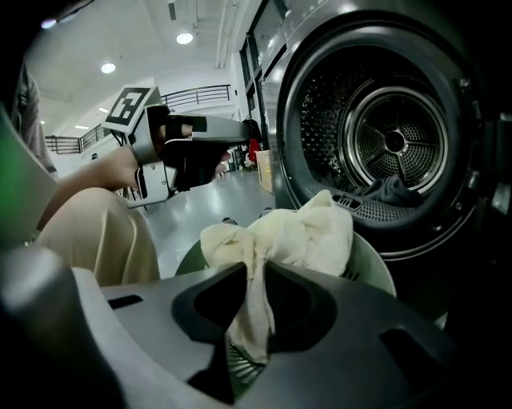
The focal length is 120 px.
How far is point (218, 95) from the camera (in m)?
3.968
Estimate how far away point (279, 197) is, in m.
0.479
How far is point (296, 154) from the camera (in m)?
0.379
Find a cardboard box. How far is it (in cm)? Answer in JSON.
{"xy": [264, 155], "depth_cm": 127.6}
